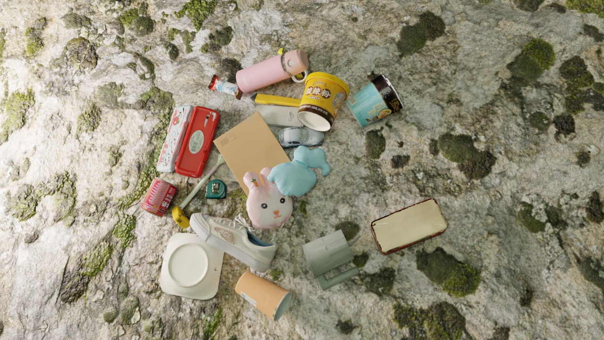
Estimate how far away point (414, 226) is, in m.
0.990
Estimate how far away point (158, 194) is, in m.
1.127
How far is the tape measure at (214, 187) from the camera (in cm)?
116.1
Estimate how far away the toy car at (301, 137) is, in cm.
115.5
